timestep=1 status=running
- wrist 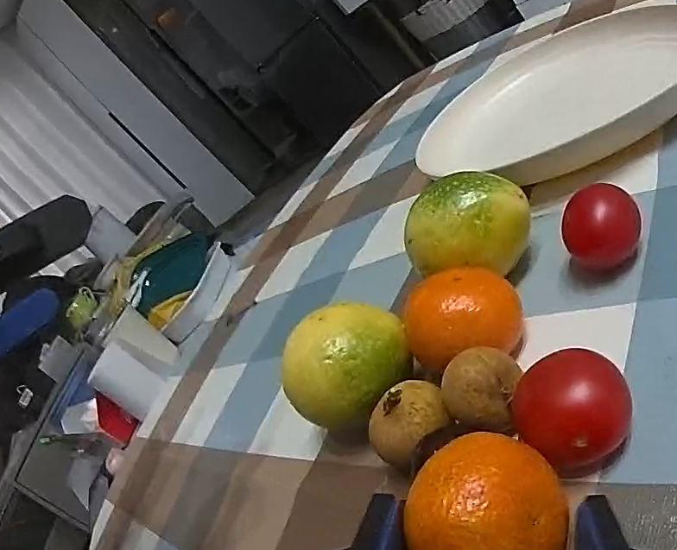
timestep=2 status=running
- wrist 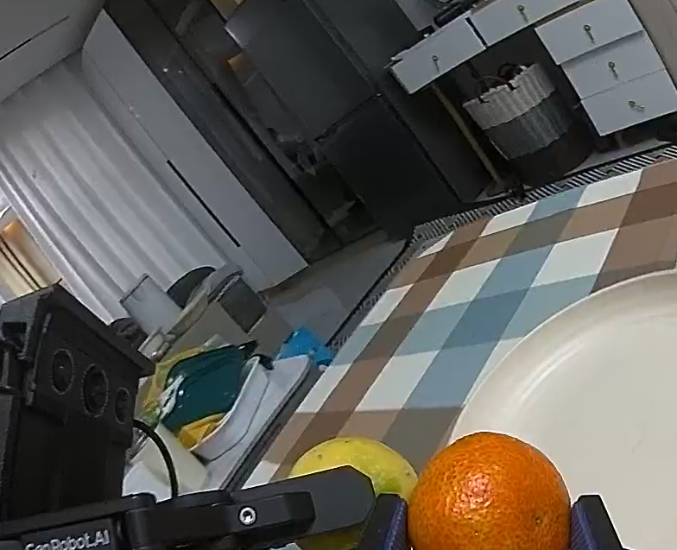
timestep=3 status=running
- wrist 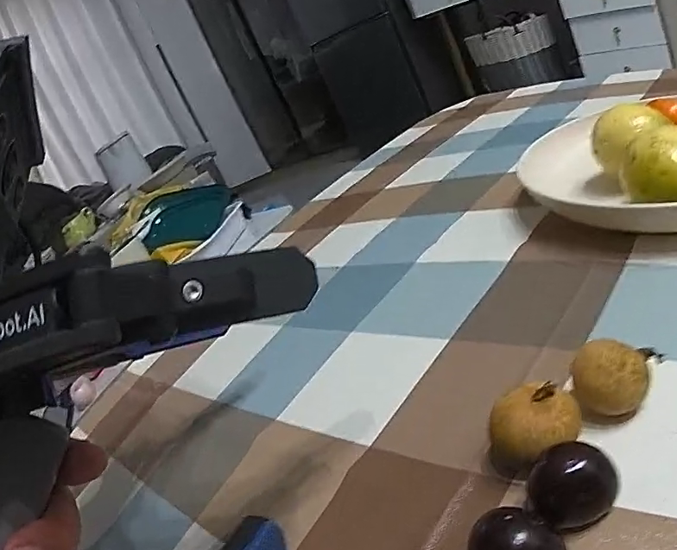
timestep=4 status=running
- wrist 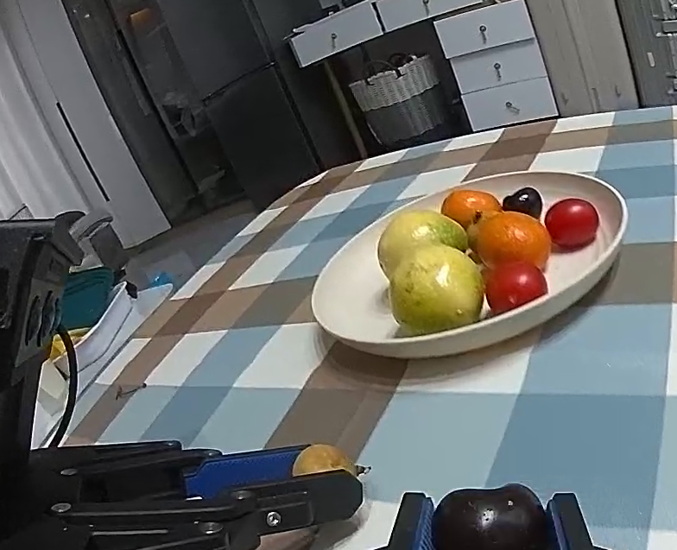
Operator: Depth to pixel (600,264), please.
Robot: 25.8 cm.
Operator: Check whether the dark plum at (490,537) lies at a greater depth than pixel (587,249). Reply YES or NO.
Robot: NO.
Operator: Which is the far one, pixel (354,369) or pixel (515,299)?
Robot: Pixel (354,369).
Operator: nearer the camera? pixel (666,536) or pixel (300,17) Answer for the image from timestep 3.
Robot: Pixel (666,536).
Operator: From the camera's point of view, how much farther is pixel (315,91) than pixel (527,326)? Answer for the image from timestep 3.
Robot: 332.0 cm.
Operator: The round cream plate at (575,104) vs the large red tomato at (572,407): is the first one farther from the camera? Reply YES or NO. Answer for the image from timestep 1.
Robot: YES.
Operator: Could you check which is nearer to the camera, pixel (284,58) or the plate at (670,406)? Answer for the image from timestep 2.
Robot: The plate at (670,406).
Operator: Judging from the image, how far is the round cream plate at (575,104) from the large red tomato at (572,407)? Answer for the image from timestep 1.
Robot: 26.9 cm.
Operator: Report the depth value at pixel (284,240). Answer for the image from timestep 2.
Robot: 431.7 cm.
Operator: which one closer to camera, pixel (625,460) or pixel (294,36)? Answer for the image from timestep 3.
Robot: Pixel (625,460).
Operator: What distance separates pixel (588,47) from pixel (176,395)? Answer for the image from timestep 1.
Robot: 47.4 cm.
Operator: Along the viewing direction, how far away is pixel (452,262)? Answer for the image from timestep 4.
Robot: 28.5 cm.
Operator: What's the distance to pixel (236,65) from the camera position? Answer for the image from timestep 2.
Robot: 345.1 cm.
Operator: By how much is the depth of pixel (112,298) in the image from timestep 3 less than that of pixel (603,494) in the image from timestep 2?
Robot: 11.4 cm.
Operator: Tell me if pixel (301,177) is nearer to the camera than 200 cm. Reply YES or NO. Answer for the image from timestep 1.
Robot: NO.
